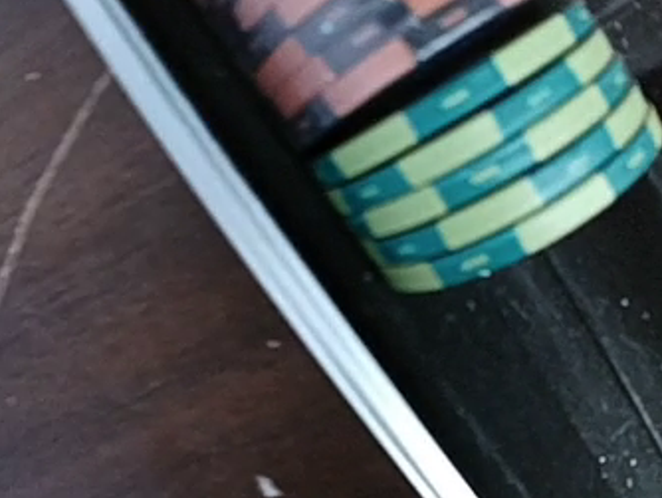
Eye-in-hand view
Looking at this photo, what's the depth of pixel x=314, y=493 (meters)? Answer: 0.105 m
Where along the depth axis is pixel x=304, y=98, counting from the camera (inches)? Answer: 2.7 in
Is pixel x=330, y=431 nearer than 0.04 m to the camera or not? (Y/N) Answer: N
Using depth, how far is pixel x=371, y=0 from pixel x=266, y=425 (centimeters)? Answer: 6.9 cm
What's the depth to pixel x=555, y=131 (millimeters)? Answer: 62 mm
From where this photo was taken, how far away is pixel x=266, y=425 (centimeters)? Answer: 10.4 cm
